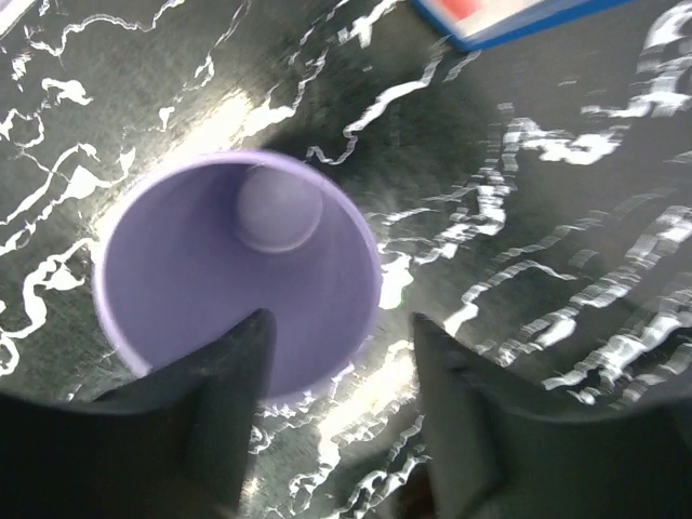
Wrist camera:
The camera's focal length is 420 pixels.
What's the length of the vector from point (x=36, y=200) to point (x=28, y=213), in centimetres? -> 0.9 centimetres.
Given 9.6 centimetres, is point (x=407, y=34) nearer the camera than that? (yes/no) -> No.
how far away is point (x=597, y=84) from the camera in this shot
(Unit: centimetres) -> 24.0 centimetres.
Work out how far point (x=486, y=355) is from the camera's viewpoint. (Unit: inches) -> 11.7 inches.
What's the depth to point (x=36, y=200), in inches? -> 9.3 inches.
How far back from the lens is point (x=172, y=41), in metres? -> 0.215 metres.
